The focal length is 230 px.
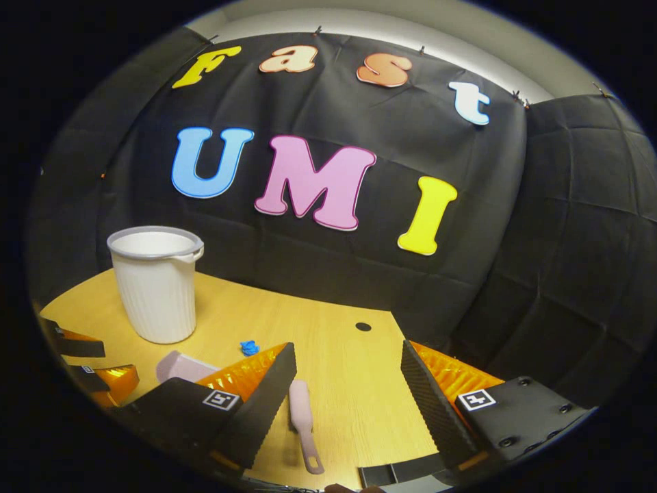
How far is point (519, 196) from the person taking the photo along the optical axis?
0.64 m

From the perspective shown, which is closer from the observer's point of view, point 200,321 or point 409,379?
point 409,379

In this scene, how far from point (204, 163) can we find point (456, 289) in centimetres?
107.7

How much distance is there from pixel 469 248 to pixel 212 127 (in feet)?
3.54

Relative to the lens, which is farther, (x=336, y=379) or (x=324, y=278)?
(x=324, y=278)

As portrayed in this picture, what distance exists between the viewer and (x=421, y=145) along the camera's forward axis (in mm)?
628

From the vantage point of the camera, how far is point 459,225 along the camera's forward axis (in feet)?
2.25

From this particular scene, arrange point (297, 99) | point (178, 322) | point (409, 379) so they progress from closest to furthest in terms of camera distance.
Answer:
point (409, 379) → point (178, 322) → point (297, 99)

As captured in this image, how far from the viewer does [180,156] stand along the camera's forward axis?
1.985 ft

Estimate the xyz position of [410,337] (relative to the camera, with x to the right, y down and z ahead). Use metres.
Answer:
(0.332, 0.428, 0.788)

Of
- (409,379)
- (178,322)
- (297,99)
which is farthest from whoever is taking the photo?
(297,99)

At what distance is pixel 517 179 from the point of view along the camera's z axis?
635mm

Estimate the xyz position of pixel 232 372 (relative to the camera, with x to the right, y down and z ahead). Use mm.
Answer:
(-54, 76, 91)

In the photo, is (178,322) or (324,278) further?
(324,278)

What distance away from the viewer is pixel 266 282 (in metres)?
0.73

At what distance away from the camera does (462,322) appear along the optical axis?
2.503ft

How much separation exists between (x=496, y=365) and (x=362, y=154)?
0.96 metres

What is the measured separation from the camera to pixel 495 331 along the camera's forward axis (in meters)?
0.58

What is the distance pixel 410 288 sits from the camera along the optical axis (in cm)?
73.5

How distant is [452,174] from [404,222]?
0.28 meters

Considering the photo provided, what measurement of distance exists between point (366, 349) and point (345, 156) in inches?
25.35

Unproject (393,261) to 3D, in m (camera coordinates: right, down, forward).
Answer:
(0.220, 0.056, 0.712)

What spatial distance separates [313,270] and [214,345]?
415 mm
